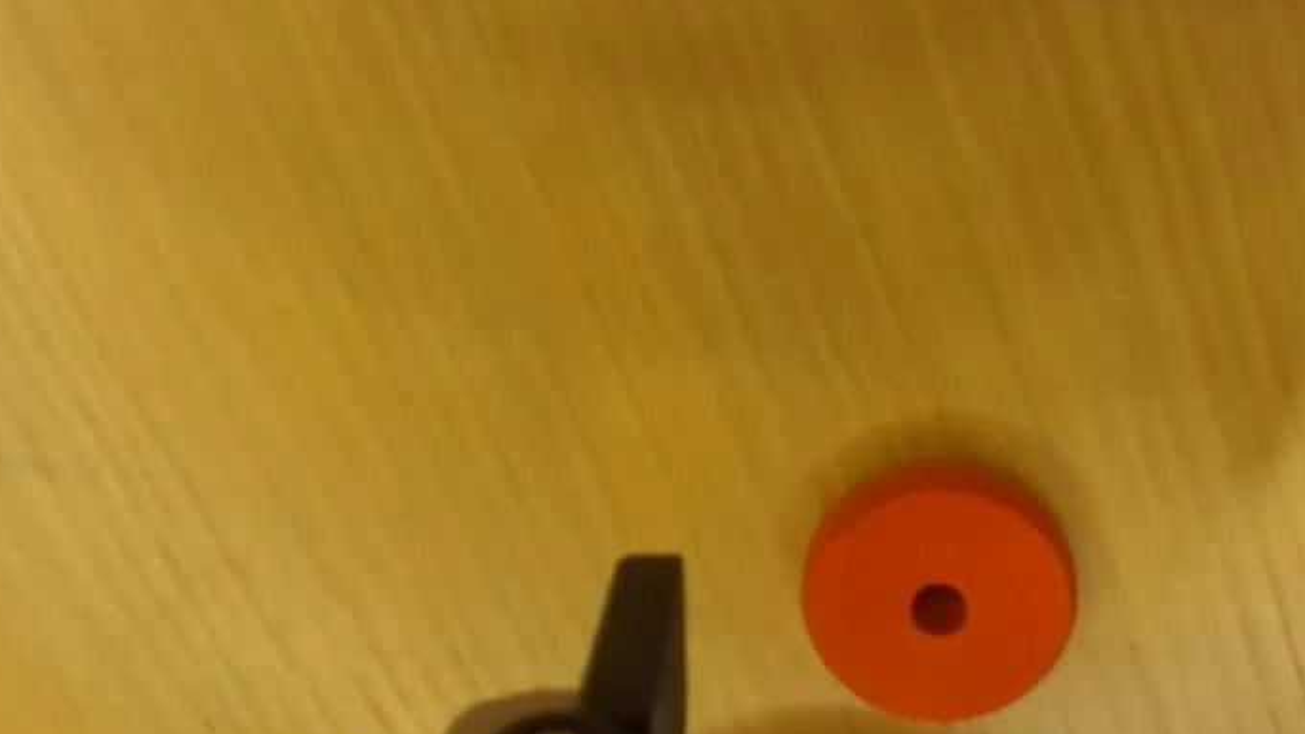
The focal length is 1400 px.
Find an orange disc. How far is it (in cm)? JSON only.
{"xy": [942, 565], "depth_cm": 18.6}
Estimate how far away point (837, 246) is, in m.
0.182
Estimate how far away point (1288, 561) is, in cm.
19.3
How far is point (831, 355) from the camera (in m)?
0.187
